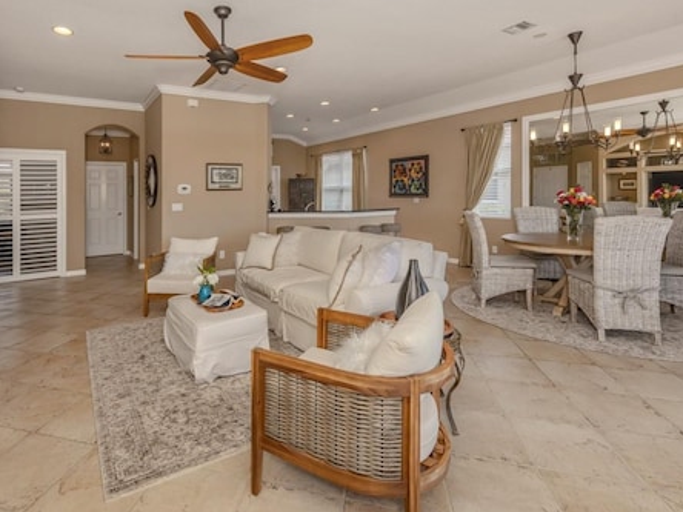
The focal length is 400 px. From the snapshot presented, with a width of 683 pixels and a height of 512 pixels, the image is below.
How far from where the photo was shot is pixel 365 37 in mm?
3984

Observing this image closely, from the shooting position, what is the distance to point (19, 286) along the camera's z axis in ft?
17.1

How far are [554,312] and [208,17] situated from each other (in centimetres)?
435

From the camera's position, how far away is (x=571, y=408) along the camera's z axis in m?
2.54

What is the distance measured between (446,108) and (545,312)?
13.4ft

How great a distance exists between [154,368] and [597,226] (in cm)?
360

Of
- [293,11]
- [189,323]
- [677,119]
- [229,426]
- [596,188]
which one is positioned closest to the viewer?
[229,426]

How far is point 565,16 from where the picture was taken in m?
3.64

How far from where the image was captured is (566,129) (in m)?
4.67

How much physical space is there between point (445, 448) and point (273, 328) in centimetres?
220

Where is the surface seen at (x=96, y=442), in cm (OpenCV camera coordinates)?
(-124, 93, 201)

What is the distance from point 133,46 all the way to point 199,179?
217 cm

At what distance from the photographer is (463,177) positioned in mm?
6924

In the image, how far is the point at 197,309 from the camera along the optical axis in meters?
2.87

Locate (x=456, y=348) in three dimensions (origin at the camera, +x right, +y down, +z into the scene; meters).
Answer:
(0.65, 0.52, 2.45)

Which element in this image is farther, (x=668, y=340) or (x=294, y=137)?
(x=294, y=137)

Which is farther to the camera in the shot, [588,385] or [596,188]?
[596,188]

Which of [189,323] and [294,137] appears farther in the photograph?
[294,137]

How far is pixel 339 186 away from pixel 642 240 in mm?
6995

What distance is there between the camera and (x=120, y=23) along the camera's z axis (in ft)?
11.1

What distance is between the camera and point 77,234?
5997 millimetres

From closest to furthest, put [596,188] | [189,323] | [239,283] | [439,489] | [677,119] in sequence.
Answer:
[439,489] → [189,323] → [239,283] → [677,119] → [596,188]

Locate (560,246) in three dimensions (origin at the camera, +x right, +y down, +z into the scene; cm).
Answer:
(199, -11, 389)
